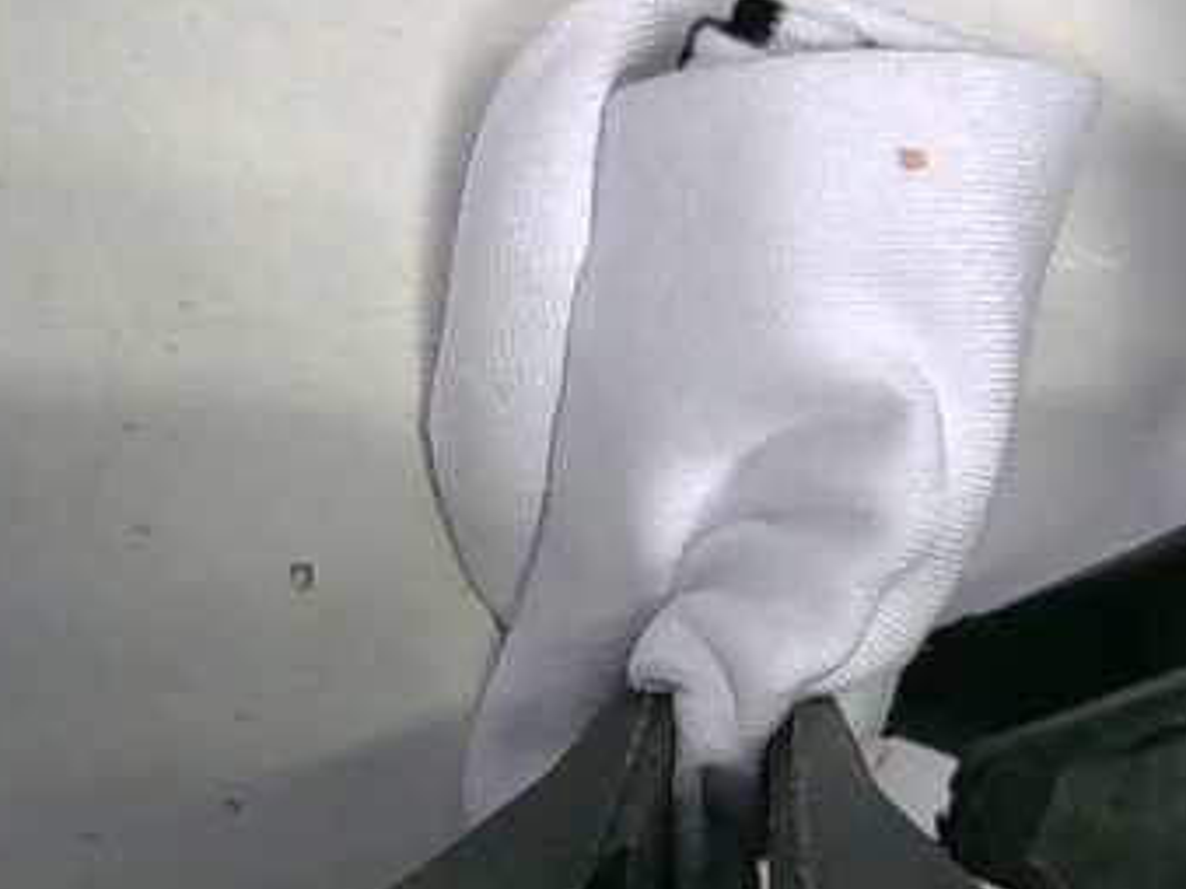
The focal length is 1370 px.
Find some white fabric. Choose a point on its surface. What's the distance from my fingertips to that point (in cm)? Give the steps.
Where the fingertips would meet: at (734, 697), depth ~ 14.9 cm
White fabric: at (743, 295), depth ~ 13.4 cm
Ahead = object depth - fingertip depth = 13.4 - 14.9 = -1.5 cm
Right of the fingertips ~ 0.1 cm
Down from the fingertips ~ -4.1 cm
Straight-line distance = sqrt(ahead**2 + right**2 + down**2) = sqrt((-1.5)**2 + 0.1**2 + (-4.1)**2) = 4.4 cm
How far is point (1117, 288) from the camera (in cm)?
27.3
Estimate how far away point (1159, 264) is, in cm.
28.7
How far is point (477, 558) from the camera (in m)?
0.15
